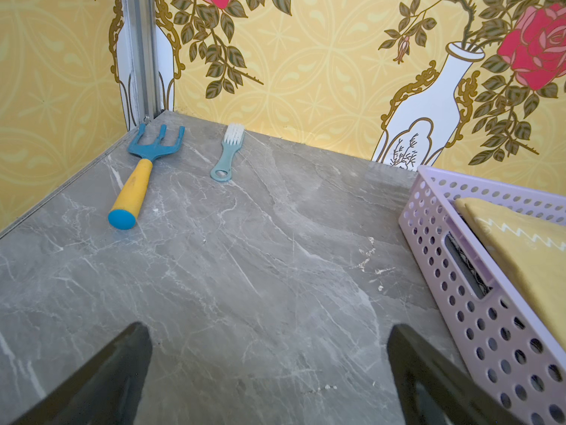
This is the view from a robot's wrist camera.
Measured at the fingertips, my distance to the pillowcase at pixel (559, 273) is 0.314 metres.
The straight-line distance between the gripper tips and the basket at pixel (488, 328) is 0.211 metres.
